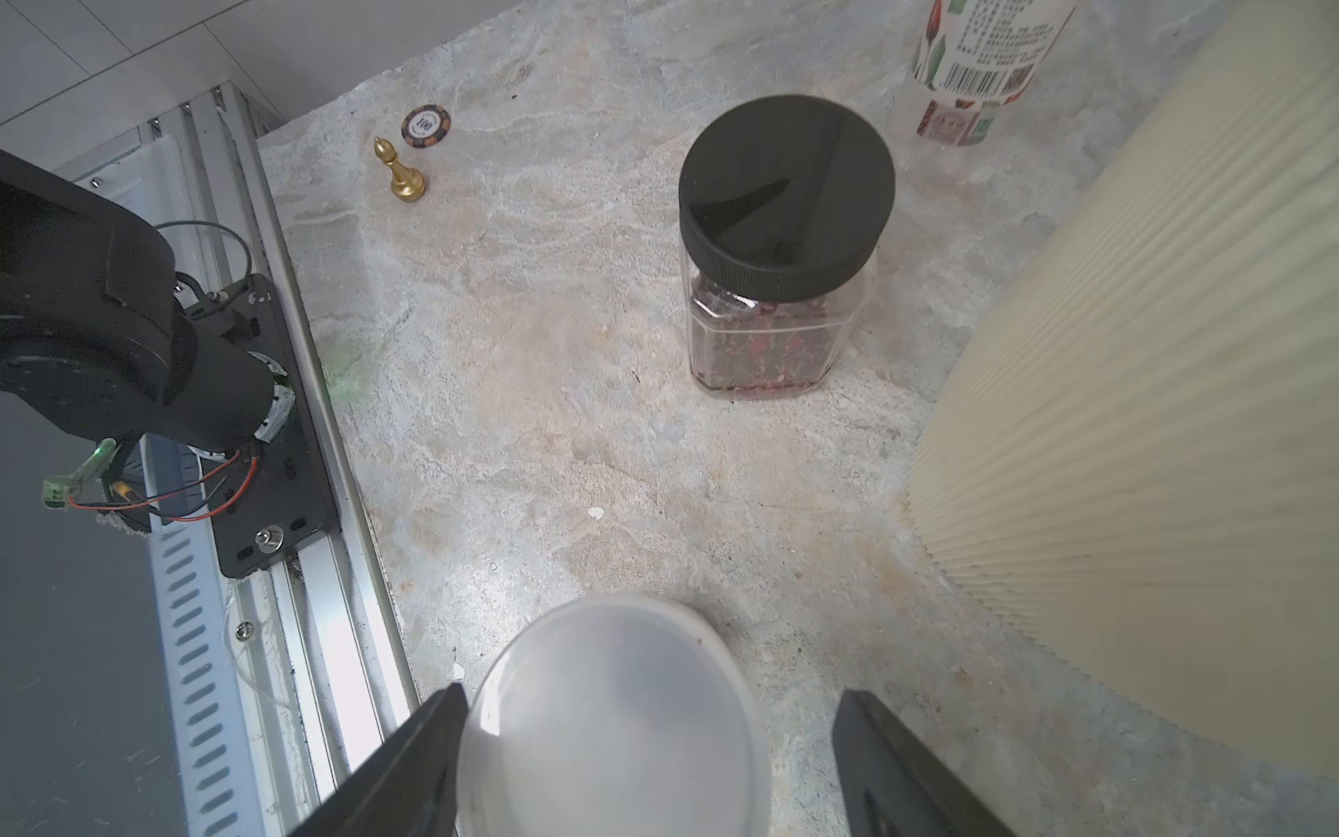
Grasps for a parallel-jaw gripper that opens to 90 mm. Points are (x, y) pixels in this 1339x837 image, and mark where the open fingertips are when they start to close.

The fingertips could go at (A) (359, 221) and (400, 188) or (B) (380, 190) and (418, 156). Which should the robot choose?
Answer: B

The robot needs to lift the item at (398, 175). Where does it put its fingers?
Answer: [[383, 189], [424, 163]]

